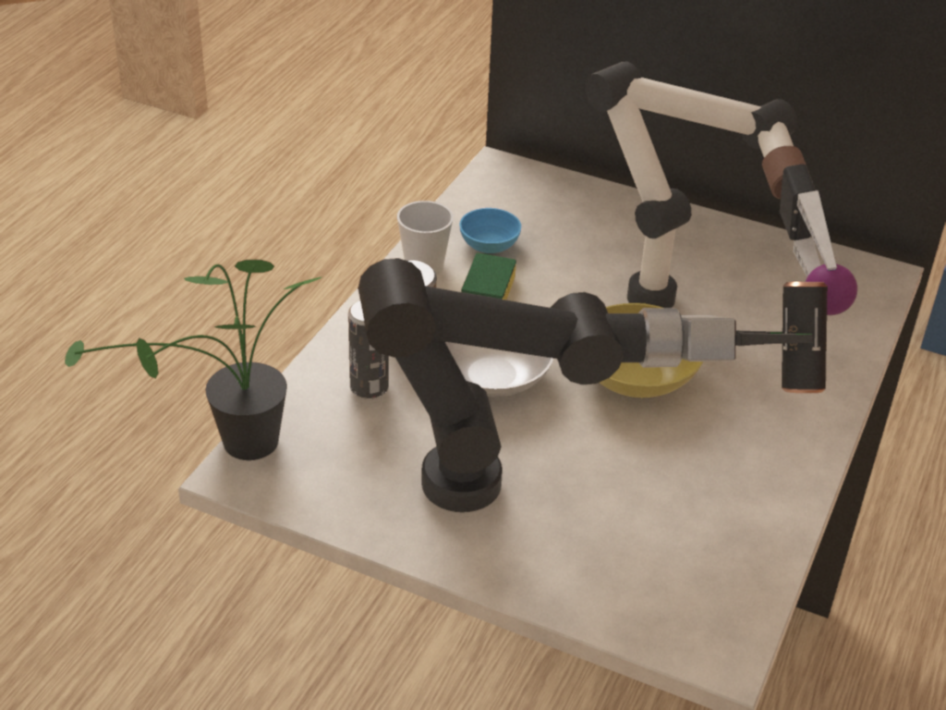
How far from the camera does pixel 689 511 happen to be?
70.99 inches

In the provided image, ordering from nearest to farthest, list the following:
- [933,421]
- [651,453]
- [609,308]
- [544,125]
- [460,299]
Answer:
[460,299]
[651,453]
[609,308]
[544,125]
[933,421]

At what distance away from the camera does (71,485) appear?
2.989 m

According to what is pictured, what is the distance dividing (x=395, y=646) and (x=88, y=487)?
0.762 metres

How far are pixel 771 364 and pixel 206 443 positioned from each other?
57.87 inches

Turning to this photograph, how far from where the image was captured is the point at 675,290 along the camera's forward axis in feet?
6.900

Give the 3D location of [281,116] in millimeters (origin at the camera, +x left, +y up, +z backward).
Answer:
(551, 684, -4153)

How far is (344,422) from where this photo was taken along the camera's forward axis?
6.253 feet

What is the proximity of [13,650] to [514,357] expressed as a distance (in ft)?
4.051

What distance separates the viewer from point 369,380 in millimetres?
1917

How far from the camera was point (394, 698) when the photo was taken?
2.607 meters

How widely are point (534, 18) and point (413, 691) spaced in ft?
3.964

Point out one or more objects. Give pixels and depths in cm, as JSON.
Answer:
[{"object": "bowl", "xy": [490, 229], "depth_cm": 224.7}, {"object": "sponge", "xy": [490, 276], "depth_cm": 211.1}]

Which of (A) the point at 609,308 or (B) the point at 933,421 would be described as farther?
(B) the point at 933,421

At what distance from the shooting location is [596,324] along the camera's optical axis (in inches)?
66.83

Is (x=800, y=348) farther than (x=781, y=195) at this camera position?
No

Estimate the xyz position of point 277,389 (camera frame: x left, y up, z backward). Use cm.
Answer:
(24.5, -4.3, -181.3)

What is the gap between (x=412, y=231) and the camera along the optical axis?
2.097m
